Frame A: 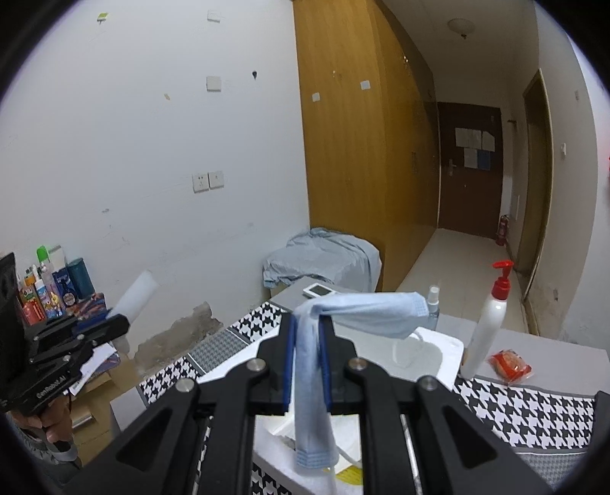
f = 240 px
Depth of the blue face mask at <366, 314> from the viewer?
about 0.4 ft
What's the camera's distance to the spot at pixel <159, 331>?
about 3.2 ft
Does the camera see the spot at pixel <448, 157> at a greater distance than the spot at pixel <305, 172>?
yes
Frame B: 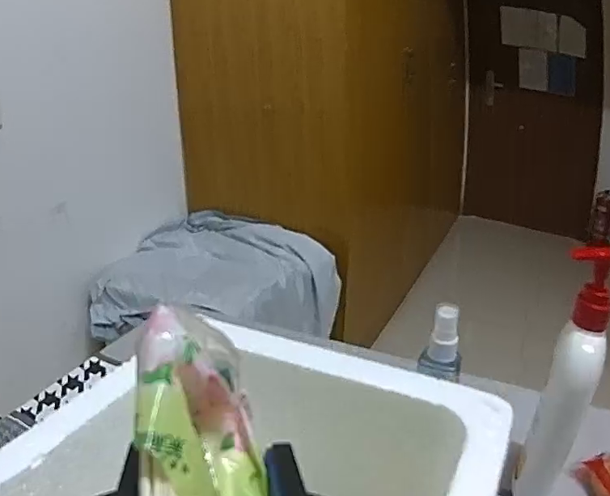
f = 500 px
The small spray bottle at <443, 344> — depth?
about 1.2 ft
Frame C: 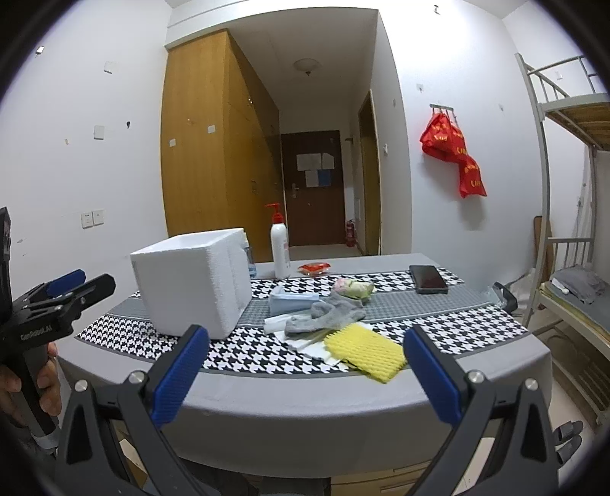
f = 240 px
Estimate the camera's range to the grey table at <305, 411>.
about 0.7 ft
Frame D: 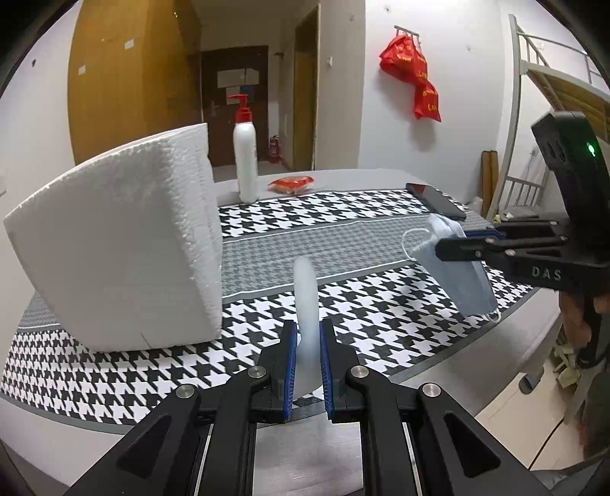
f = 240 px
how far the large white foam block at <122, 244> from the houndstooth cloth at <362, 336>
about 0.7 ft
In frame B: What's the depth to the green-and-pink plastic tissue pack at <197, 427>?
about 0.3 ft
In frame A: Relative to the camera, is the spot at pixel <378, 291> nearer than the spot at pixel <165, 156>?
no
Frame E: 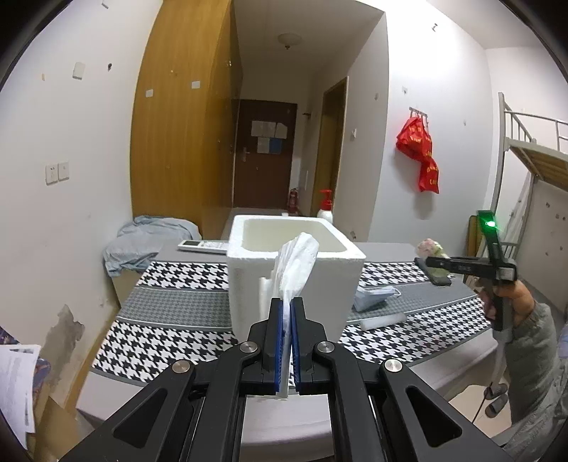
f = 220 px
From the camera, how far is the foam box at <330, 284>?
about 0.9 ft
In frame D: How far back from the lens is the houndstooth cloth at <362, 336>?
about 0.6 ft
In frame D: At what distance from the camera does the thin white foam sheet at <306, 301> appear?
about 0.4 ft
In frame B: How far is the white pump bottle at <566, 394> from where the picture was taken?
about 1.0 ft
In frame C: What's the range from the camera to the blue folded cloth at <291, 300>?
about 1.4 ft
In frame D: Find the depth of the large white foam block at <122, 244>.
about 0.4 ft
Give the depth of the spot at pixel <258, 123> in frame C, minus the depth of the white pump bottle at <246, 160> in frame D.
6.7 ft
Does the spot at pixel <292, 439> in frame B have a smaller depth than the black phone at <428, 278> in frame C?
yes
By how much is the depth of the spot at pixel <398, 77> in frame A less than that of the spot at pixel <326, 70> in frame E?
3.8 ft
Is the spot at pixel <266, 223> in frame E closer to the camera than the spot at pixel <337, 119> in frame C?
yes
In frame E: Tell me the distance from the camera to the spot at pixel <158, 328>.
about 1.0 ft
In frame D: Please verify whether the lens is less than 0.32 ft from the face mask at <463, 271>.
no
